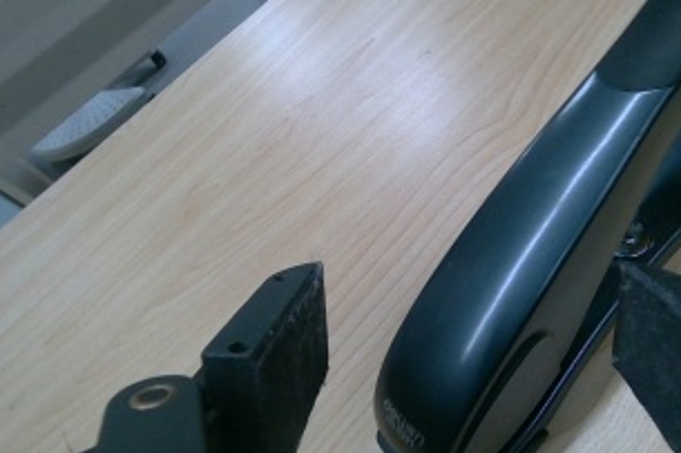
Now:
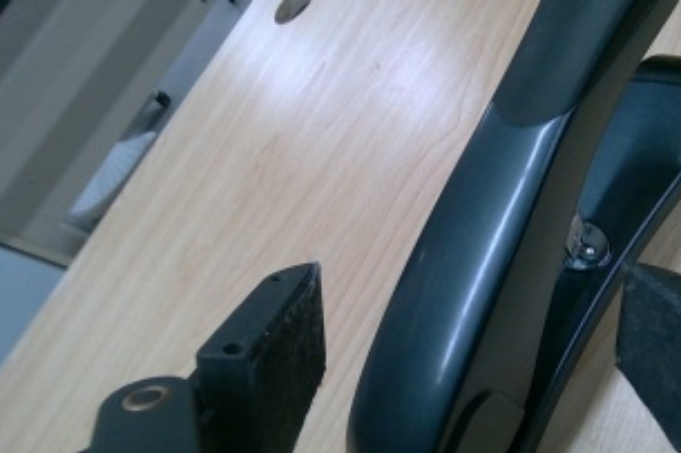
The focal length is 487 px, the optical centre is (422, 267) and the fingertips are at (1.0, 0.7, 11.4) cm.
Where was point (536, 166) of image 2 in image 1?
[635, 127]
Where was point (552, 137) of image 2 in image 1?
[654, 105]
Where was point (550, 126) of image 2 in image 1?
[653, 95]
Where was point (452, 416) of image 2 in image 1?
[509, 351]
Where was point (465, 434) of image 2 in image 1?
[516, 369]
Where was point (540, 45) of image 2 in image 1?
[653, 24]
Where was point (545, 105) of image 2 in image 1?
[652, 76]
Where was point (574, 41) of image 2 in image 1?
out of view
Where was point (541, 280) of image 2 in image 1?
[609, 242]
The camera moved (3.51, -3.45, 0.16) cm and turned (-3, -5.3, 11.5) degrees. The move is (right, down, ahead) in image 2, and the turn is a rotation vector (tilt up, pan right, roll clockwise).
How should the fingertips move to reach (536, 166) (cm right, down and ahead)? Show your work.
In image 1: (635, 127)
Lens distortion: small
With the camera's turn undone = (635, 127) rotated by (3, 5.3, -11.5) degrees = (658, 45)
Parallax in x = 658 - 536 = 122 px
Pixels from centre = 658 - 422 = 236 px
Depth = (focal length · move right - pixels from centre · move ahead) / parallax = (487 · 3.51 - 236 · 0.16) / 122 = (1709.37 - 37.76) / 122 = 1671.61 / 122 = 13.7 cm
Right of the camera = (x - centre x) · depth / focal length = (536 - 422) · 13.7 / 487 = 3.2 cm
Down from the camera = (y - centre y) · depth / focal length = (166 - 267) · 13.7 / 487 = -2.8 cm
From the fingertips = (right, down, depth) - fingertips = (3.2, -2.8, 13.7) - (1.0, 0.7, 11.4) = (2.2, -3.5, 2.3) cm
Between the fingers? no
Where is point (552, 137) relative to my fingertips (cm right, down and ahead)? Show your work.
In image 1: (654, 105)
Lens distortion: small
With the camera's turn undone = (654, 105) rotated by (3, 5.3, -11.5) degrees = (675, 17)
Parallax in x = 675 - 552 = 123 px
Pixels from centre = 675 - 422 = 253 px
Depth = (focal length · move right - pixels from centre · move ahead) / parallax = (487 · 3.51 - 253 · 0.16) / 123 = (1709.37 - 40.48) / 123 = 1668.89 / 123 = 13.6 cm
Right of the camera = (x - centre x) · depth / focal length = (552 - 422) · 13.6 / 487 = 3.6 cm
Down from the camera = (y - centre y) · depth / focal length = (137 - 267) · 13.6 / 487 = -3.6 cm
From the fingertips = (right, down, depth) - fingertips = (3.6, -3.6, 13.6) - (1.0, 0.7, 11.4) = (2.6, -4.3, 2.2) cm
Between the fingers? no
